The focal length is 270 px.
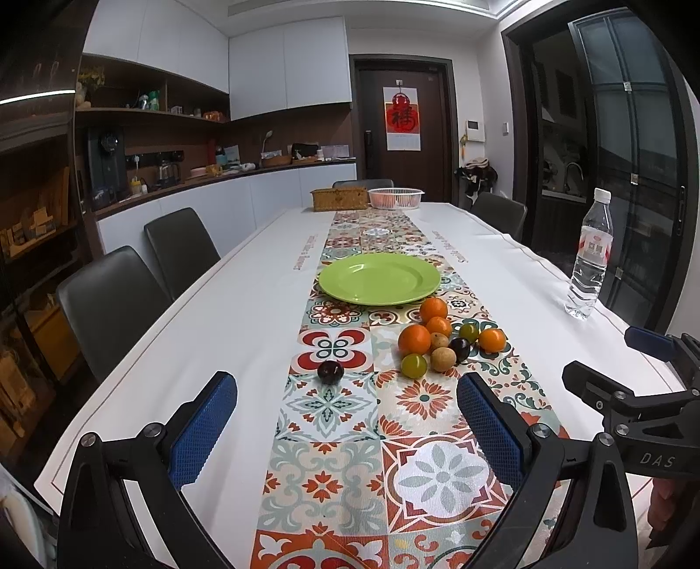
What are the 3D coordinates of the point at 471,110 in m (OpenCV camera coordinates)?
(1.176, -1.758, 1.891)

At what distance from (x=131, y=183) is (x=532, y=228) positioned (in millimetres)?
2822

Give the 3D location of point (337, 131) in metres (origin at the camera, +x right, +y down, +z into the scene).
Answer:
(-0.086, -1.457, 2.055)

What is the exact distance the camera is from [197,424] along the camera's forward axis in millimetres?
72

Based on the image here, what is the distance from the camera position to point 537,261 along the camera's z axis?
56.9cm

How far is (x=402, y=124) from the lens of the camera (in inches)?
85.27

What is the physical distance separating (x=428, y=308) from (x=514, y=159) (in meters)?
2.044

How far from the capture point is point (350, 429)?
0.233 metres

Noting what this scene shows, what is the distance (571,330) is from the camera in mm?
318

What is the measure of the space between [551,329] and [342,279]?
1.248 feet

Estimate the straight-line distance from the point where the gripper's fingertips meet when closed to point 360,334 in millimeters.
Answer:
236

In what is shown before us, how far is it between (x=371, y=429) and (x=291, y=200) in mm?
2132

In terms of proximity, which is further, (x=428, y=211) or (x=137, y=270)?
(x=428, y=211)

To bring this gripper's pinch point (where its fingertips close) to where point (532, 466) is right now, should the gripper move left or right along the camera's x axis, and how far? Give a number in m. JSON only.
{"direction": "right", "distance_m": 0.050}

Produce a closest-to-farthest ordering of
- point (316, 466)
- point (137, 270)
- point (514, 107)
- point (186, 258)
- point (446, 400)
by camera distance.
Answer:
1. point (316, 466)
2. point (446, 400)
3. point (137, 270)
4. point (186, 258)
5. point (514, 107)

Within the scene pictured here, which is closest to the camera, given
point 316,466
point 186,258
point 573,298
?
point 316,466

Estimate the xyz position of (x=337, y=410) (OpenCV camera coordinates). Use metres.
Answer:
(-0.009, 0.114, 0.255)

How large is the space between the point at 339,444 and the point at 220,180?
71.16 inches

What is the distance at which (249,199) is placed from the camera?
6.530 feet

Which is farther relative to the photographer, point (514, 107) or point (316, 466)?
point (514, 107)

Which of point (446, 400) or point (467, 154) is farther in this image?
point (467, 154)

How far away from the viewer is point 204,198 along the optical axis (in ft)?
4.385

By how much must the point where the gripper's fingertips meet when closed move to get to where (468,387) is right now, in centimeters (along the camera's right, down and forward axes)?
(5.0, 0.2, -3.3)

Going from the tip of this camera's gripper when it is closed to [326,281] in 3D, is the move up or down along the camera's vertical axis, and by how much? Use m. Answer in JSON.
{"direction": "up", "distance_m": 0.063}

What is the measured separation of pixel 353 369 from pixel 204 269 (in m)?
1.086

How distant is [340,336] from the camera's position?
36.4 centimetres

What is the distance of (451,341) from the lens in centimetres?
30.2
